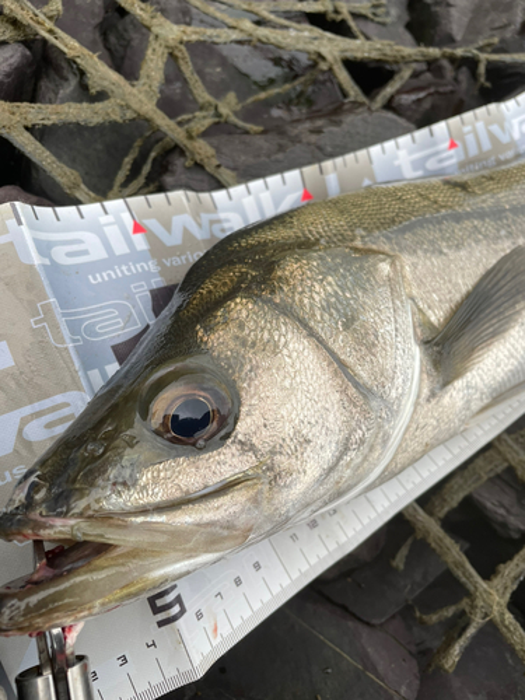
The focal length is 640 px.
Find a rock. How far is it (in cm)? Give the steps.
Position in the image: (287, 146)
Edge pixels: (161, 177), (405, 121)
Size in the image = sqrt((405 - 161)^2 + (177 - 121)^2) = 250 px
Real size: about 15.5 cm
Depth = focal length * real size / size in the image = 640 * 15.5 / 250 = 39.7 cm
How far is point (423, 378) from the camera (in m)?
0.263
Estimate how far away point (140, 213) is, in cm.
34.0
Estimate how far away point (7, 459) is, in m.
0.281
